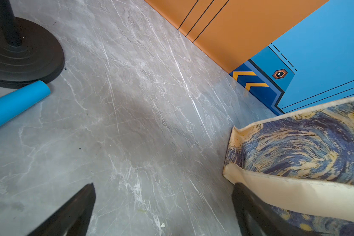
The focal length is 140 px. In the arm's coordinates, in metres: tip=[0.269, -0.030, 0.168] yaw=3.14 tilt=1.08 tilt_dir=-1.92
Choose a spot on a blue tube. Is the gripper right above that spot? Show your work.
Blue tube: at (4, 111)
Going straight down, the gripper lands at: (108, 194)
Gap right in the image ≈ -0.140 m
Gap up in the image ≈ 0.082 m
Image right, in the arm's axes = (cos(yaw), sin(yaw)) = (cos(3.14), sin(3.14)) = (-1.000, 0.002)
Image up, in the arm's axes = (-sin(yaw), cos(yaw)) = (-0.002, -1.000)
Move = gap right × image right + gap up × image up = -0.140 × (-1.000, 0.002) + 0.082 × (-0.002, -1.000) = (0.140, -0.082) m
New position = tip + move = (0.269, -0.030) + (0.140, -0.082) = (0.409, -0.112) m
Length of the move = √(0.140² + (-0.082)²) = 0.162 m
Lined up (within 0.02 m)? 0.162 ≥ 0.02, so no
